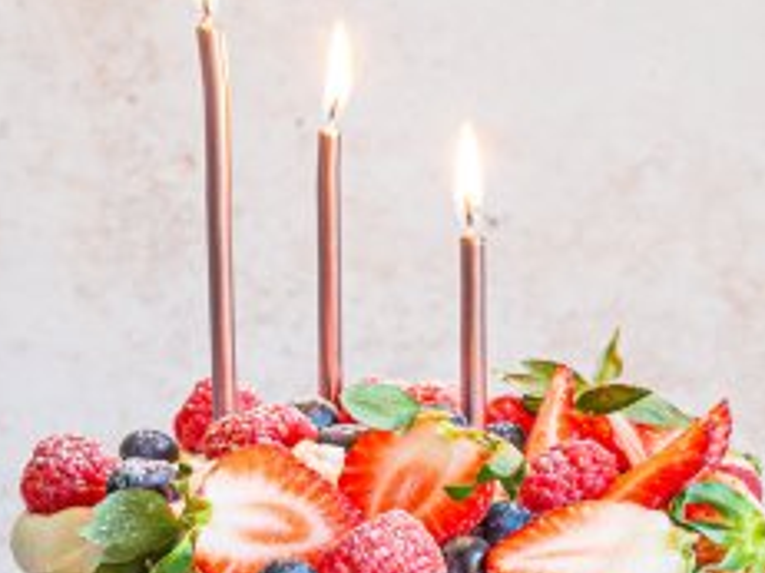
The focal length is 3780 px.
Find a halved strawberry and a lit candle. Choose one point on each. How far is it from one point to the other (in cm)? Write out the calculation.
Halved strawberry: at (594, 554), depth ≈ 72.2 cm
Lit candle: at (216, 183), depth ≈ 75.5 cm
Difference in the image plane ≈ 10.5 cm
Depth difference = 75.5 − 72.2 = 3.3 cm
Total distance = √(difference in the image plane² + depth difference²) = √(10.5² + 3.3²) = 11.0 cm
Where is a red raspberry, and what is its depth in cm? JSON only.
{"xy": [382, 564], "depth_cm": 71.0}
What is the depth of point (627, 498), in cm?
74.2
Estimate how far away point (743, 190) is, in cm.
97.5
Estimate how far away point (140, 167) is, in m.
0.985
